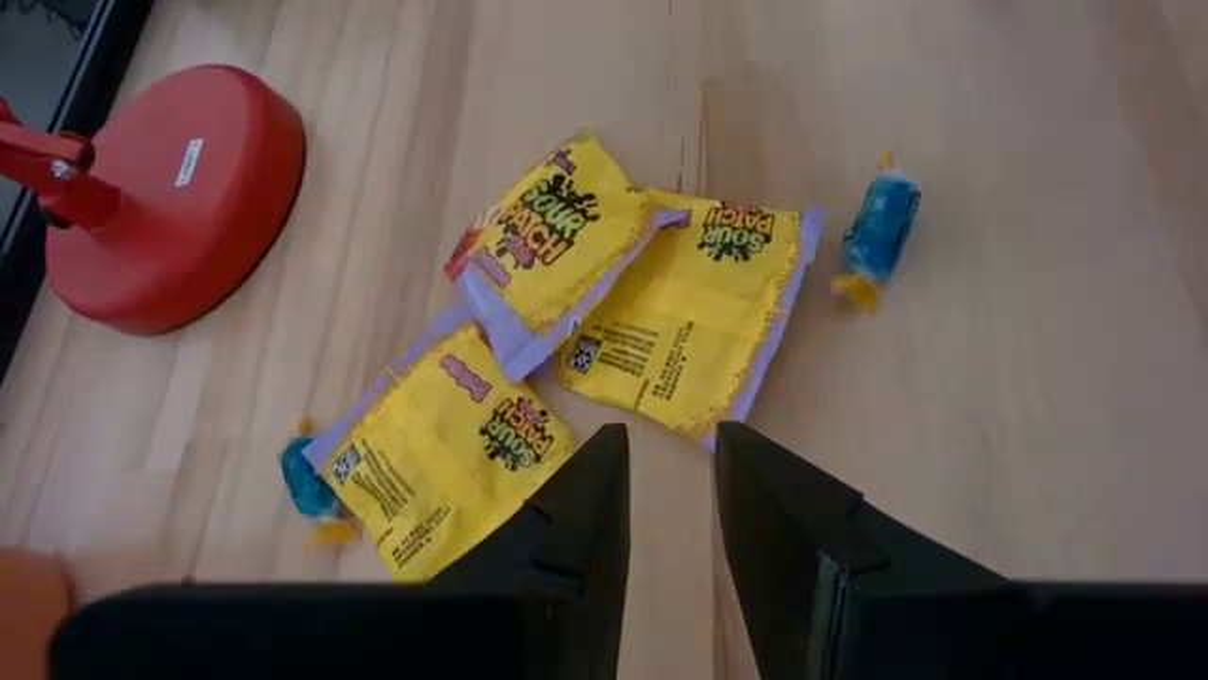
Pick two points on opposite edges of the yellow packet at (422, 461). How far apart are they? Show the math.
Real span ≈ 7.0 cm
Edge pixels: (358, 517), (512, 385)
Span in the image = sqrt((512 - 358)^2 + (517 - 385)^2) = 203 px
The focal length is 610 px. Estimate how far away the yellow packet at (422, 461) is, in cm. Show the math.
Distance = focal length * real span / span in the image = 610 * 7.0 / 203 = 21.0 cm
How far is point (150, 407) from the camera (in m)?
0.282
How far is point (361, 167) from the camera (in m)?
0.287
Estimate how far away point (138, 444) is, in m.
0.276
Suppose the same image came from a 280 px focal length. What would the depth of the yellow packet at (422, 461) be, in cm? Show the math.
Distance = focal length * real span / span in the image = 280 * 7.0 / 203 = 9.7 cm
